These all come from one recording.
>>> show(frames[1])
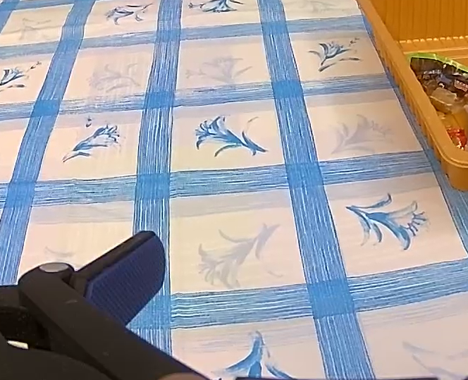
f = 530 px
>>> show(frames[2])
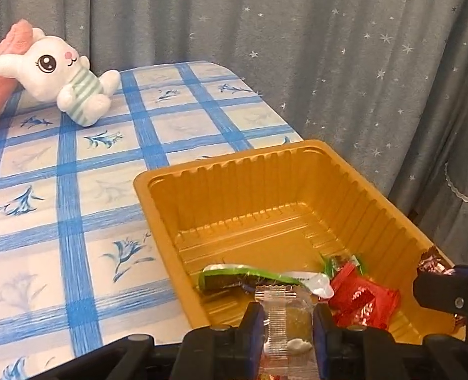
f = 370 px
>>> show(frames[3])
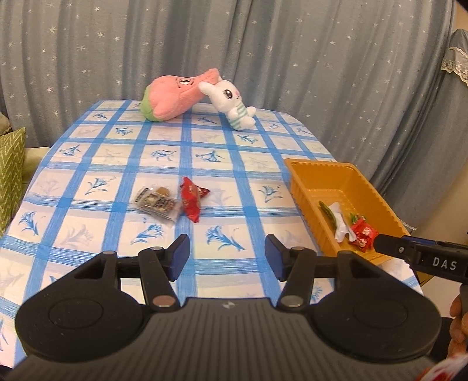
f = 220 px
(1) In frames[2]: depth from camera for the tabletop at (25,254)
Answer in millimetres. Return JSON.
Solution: {"answer_mm": 342}
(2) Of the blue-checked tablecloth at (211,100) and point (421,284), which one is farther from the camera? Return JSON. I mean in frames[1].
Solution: {"answer": "blue-checked tablecloth at (211,100)"}
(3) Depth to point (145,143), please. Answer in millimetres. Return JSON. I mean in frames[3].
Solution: {"answer_mm": 516}
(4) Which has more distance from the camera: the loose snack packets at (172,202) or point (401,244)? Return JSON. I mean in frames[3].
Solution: {"answer": "loose snack packets at (172,202)"}
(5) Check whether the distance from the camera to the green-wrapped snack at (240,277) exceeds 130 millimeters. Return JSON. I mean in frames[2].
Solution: {"answer": true}
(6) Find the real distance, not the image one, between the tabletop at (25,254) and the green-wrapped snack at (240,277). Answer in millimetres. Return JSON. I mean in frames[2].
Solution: {"answer_mm": 228}
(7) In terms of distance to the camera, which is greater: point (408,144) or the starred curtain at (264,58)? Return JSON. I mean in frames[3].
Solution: {"answer": "point (408,144)"}
